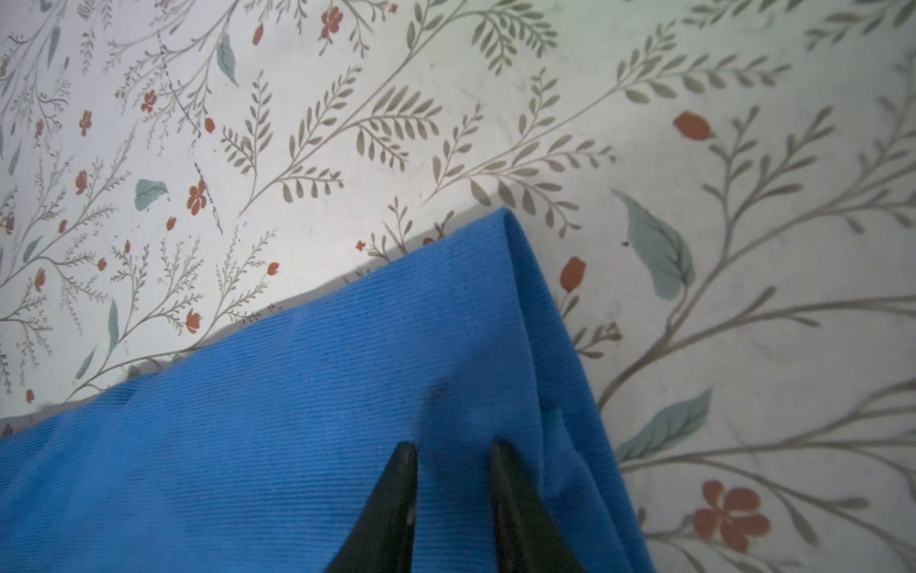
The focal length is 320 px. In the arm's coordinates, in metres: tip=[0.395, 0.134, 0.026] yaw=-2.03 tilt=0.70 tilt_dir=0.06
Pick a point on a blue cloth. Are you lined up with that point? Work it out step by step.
Blue cloth: pixel (217, 466)
Where the gripper would land if it went straight down: (466, 446)
Error right in the picture ≈ -0.102 m
Error up in the picture ≈ -0.015 m
Picture right, in the arm's axes = (cos(yaw), sin(yaw)) = (cos(-2.03), sin(-2.03)) = (-0.443, -0.896)
Picture up, in the arm's axes = (-sin(yaw), cos(yaw)) = (0.896, -0.443)
Move = error right * picture right + error up * picture up = -0.102 * (-0.443, -0.896) + (-0.015) * (0.896, -0.443) = (0.032, 0.098) m
Target = tip + move = (0.395, 0.134) + (0.032, 0.098) = (0.427, 0.232) m
Length of the move = sqrt(0.032^2 + 0.098^2) = 0.103 m
Lined up (within 0.02 m)? 0.103 >= 0.02, so no
